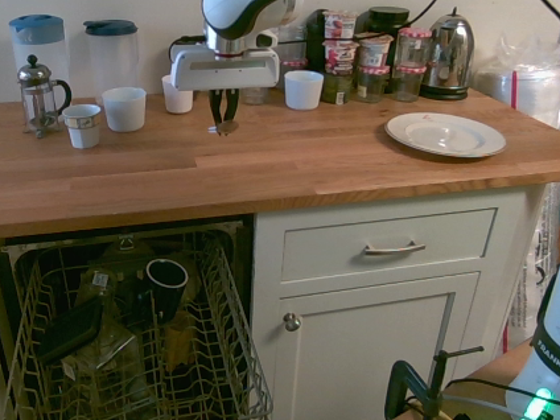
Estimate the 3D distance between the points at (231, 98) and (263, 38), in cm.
13.0
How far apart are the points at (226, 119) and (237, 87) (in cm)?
6.6
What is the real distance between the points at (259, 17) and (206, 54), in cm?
18.2
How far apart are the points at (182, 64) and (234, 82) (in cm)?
10.5
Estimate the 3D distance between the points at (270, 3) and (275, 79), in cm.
26.6
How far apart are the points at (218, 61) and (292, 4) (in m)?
0.181
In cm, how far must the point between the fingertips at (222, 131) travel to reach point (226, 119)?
3.2
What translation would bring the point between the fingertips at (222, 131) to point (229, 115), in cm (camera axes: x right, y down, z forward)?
1.2, -3.0, -2.5
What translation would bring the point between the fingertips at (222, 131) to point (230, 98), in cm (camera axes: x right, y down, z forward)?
1.4, -6.1, -4.1
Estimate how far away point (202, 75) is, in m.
0.968
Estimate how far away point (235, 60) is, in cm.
96.7
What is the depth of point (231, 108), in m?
1.019
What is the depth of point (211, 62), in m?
0.963
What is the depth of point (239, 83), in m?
0.990
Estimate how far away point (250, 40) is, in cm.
93.5
